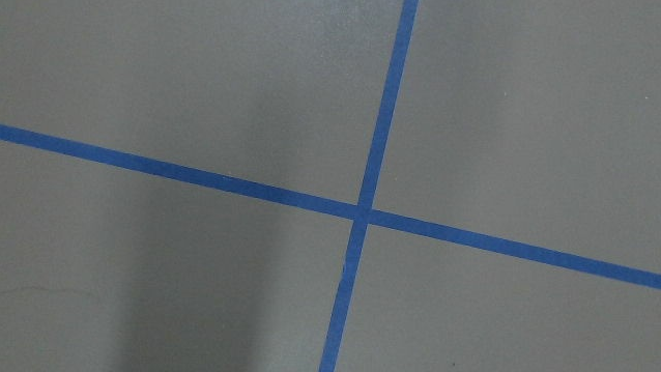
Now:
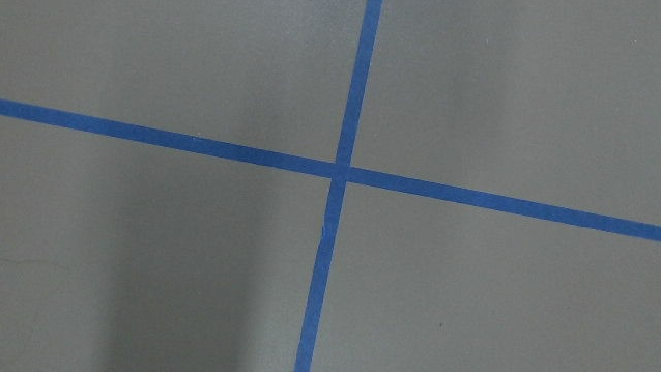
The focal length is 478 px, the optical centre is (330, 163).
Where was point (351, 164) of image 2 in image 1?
[373, 207]
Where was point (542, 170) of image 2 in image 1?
[555, 218]
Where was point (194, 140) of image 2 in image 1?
[223, 178]
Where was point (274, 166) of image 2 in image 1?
[299, 206]
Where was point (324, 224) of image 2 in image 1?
[345, 263]
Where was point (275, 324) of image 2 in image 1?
[294, 359]
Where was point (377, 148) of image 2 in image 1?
[398, 192]
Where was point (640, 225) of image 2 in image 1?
[647, 274]
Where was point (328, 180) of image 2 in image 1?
[351, 222]
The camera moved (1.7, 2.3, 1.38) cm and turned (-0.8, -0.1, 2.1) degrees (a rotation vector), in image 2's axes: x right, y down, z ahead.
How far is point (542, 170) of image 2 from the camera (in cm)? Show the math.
In image 1: (555, 218)
Lens distortion: small
Without the rotation = (555, 218) rotated by (0.8, 0.1, -2.1) degrees = (557, 203)
Shift in y = 203 - 170 = 33 px
Pixels from centre = 203 - 163 = 40 px
Depth = (focal length * move down - pixels from centre * move ahead) / shift = (478 * 2.3 - 40 * 1.38) / 33 = (1099.4 - 55.2) / 33 = 1044.2 / 33 = 31.6 cm
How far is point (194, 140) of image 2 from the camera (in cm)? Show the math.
In image 1: (223, 178)
Lens distortion: small
Without the rotation = (223, 178) rotated by (0.8, 0.1, -2.1) degrees = (224, 175)
Shift in y = 175 - 140 = 35 px
Pixels from centre = 175 - 163 = 12 px
Depth = (focal length * move down - pixels from centre * move ahead) / shift = (478 * 2.3 - 12 * 1.38) / 35 = (1099.4 - 16.56) / 35 = 1082.84 / 35 = 30.9 cm
